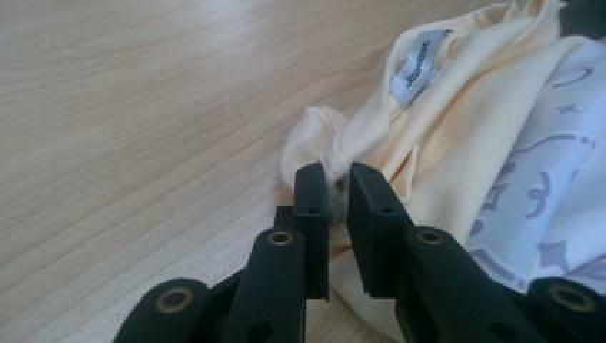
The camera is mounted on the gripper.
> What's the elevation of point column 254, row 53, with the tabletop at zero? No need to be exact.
0mm
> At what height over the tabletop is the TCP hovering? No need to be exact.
34mm
